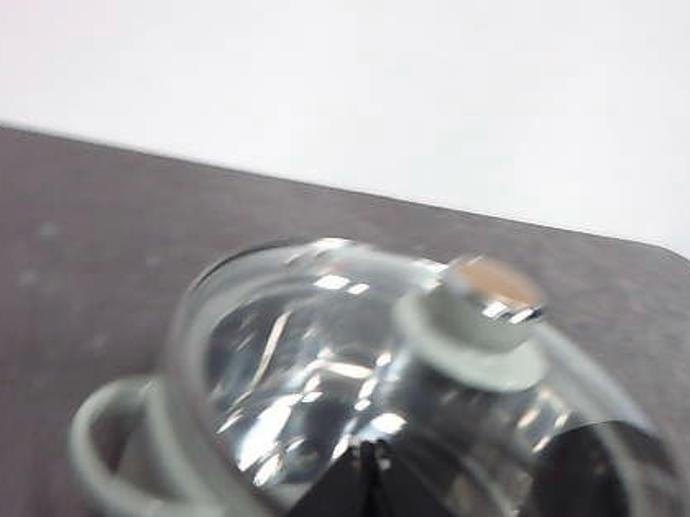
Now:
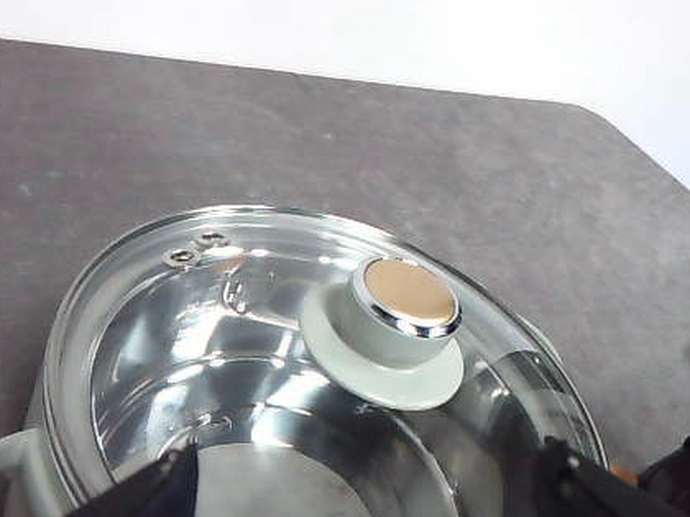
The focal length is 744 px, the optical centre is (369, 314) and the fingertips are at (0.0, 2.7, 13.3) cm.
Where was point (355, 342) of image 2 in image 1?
[450, 328]
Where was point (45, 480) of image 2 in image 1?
[170, 436]
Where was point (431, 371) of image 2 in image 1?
[512, 362]
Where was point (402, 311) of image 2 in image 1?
[493, 295]
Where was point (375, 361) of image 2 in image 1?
[465, 349]
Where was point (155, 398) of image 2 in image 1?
[254, 417]
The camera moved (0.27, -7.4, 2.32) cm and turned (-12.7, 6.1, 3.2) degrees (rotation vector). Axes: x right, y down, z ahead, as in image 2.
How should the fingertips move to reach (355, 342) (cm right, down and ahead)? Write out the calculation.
Same point in image 1: (450, 328)
Lens distortion: small
Corrected for the turn = (450, 328) rotated by (12.7, -6.1, -3.2) degrees = (367, 159)
Parallax in y = 159 - 342 = -183 px
Pixels from centre = 159 - 314 = -155 px
Depth = (focal length * move down - pixels from centre * move ahead) / parallax = (744 * (-7.4) - (-155) * 2.32) / (-183) = (-5505.6 - (-359.6)) / (-183) = -5146 / (-183) = 28.1 cm
Right of the camera = (x - centre x) * depth / focal length = (355 - 369) * 28.1 / 744 = -0.5 cm
Down from the camera = (y - centre y) * depth / focal length = (342 - 314) * 28.1 / 744 = 1.1 cm
From the fingertips = (right, down, depth) - fingertips = (-0.5, 1.1, 28.1) - (0.0, 2.7, 13.3) = (-0.5, -1.6, 14.8) cm
Between the fingers? no
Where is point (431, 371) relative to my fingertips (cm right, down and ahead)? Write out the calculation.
Same point in image 1: (512, 362)
Lens distortion: small
Corrected for the turn = (512, 362) rotated by (12.7, -6.1, -3.2) degrees = (430, 191)
Parallax in y = 191 - 371 = -180 px
Pixels from centre = 191 - 314 = -123 px
Depth = (focal length * move down - pixels from centre * move ahead) / parallax = (744 * (-7.4) - (-123) * 2.32) / (-180) = (-5505.6 - (-285.36)) / (-180) = -5220.24 / (-180) = 29.0 cm
Right of the camera = (x - centre x) * depth / focal length = (431 - 369) * 29.0 / 744 = 2.4 cm
Down from the camera = (y - centre y) * depth / focal length = (371 - 314) * 29.0 / 744 = 2.2 cm
From the fingertips = (right, down, depth) - fingertips = (2.4, 2.2, 29.0) - (0.0, 2.7, 13.3) = (2.4, -0.5, 15.7) cm
Between the fingers? no
